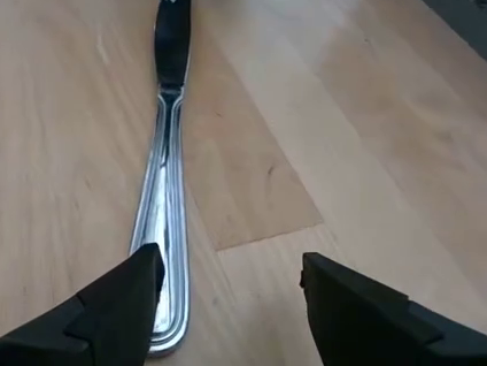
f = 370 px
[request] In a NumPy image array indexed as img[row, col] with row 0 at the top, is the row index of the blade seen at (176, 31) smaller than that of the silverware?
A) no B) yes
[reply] B
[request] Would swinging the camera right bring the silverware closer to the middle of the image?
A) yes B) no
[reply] B
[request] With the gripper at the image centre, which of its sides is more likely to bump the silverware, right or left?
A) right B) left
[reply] B
